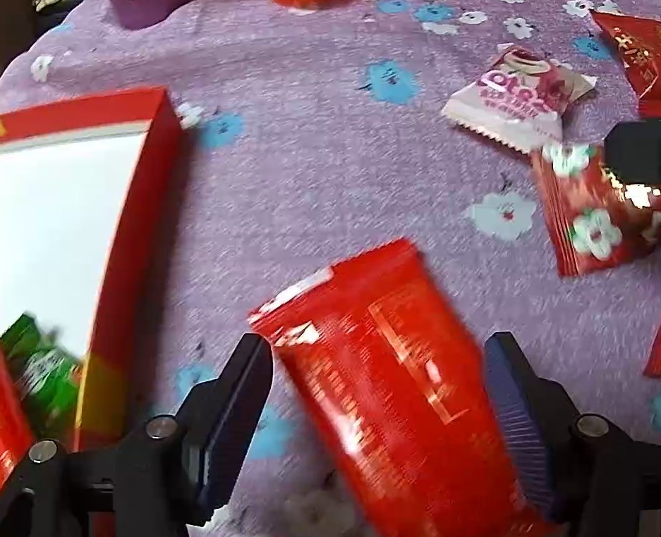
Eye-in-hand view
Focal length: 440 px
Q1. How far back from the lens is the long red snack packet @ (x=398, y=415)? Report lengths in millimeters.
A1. Around 121mm.

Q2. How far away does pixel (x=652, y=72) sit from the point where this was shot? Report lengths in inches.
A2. Around 6.2in.

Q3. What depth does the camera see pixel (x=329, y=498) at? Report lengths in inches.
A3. Around 4.9in.

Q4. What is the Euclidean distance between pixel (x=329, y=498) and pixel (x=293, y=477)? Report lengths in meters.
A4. Around 0.013m.

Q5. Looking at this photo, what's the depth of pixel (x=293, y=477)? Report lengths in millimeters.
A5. Around 129mm.

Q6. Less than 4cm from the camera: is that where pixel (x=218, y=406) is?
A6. No.

